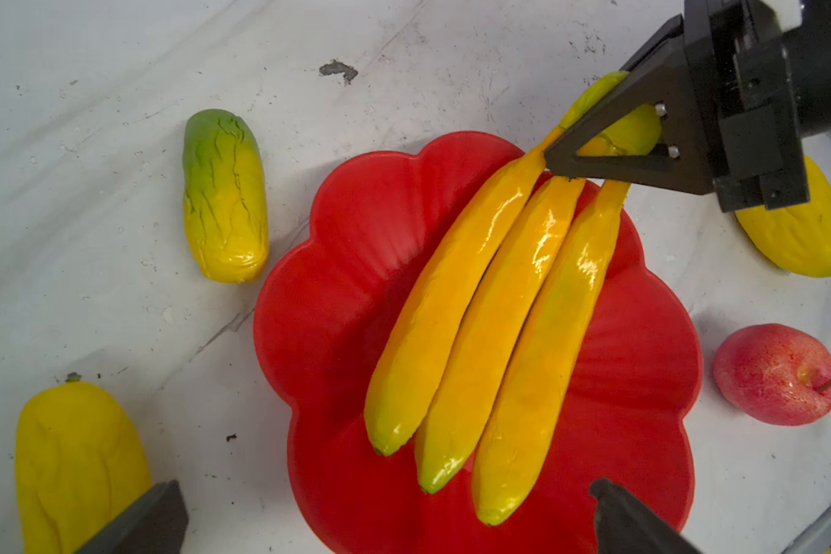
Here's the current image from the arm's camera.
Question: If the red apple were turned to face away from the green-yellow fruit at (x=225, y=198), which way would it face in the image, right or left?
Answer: right

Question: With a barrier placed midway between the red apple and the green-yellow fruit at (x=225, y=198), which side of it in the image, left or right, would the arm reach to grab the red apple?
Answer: right

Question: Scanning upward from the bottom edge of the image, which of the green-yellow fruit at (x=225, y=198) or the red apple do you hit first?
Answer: the red apple

